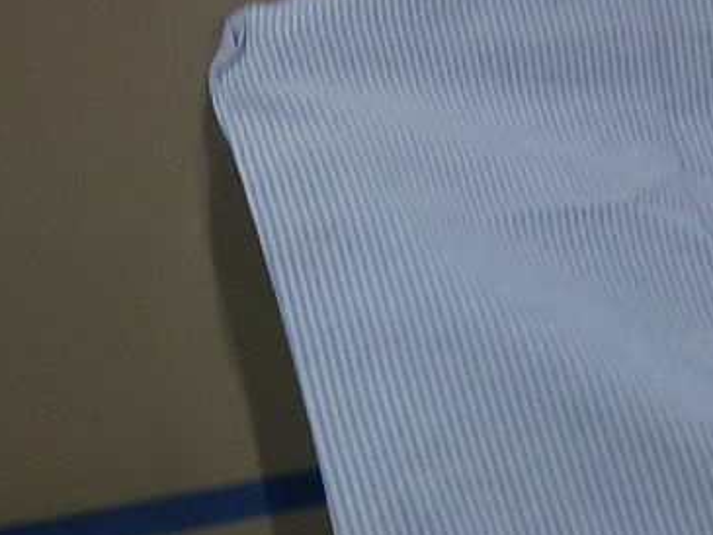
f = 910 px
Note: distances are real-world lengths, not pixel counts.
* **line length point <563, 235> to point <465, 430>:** 2.3in
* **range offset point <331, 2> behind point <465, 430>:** 1.7in
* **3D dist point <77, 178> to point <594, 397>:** 5.5in
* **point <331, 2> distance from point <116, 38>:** 2.3in
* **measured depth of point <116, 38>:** 9.8in
